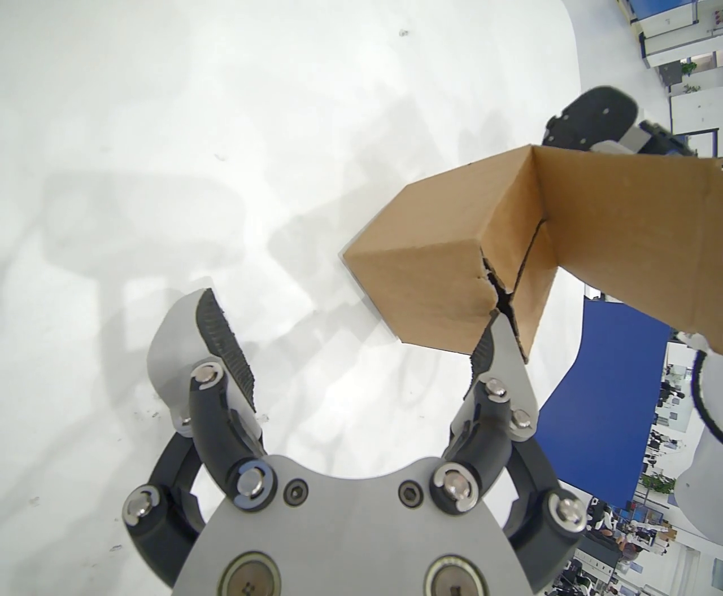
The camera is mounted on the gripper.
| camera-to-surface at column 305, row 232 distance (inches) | 5.8 |
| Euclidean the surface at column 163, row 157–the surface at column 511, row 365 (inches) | 6.2 |
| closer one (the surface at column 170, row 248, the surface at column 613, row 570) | surface at column 170, row 248 |
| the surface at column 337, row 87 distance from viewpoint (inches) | 5.9 |
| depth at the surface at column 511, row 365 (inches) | 3.6 |
